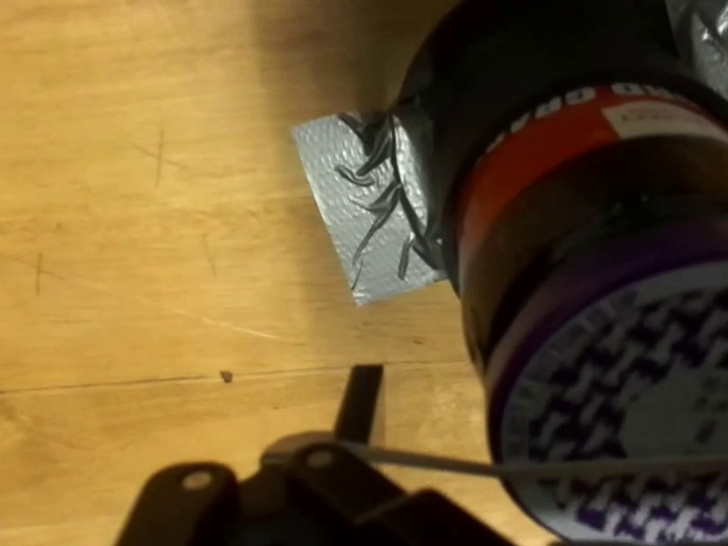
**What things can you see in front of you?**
A dark jar with a patterned lid, some silver tape and a wooden surface, with part of a black gripper at the bottom.

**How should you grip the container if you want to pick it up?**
Firmly around its sides, after freeing it from any tape.

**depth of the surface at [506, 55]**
Its depth is about 17.8 cm.

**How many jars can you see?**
Just one.

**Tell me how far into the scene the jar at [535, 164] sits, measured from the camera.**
Estimated at 12.9 cm.

